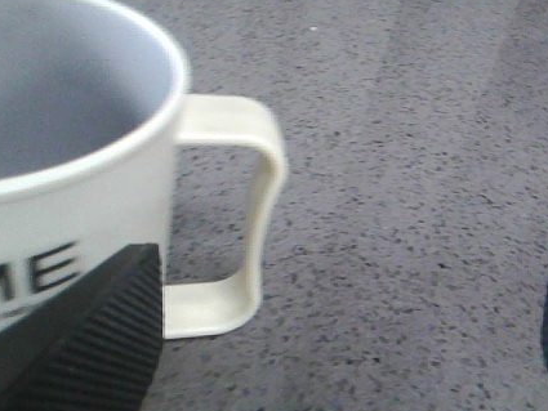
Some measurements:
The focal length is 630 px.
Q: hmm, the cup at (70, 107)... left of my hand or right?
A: Confirmed: left.
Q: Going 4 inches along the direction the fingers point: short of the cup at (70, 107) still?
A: No
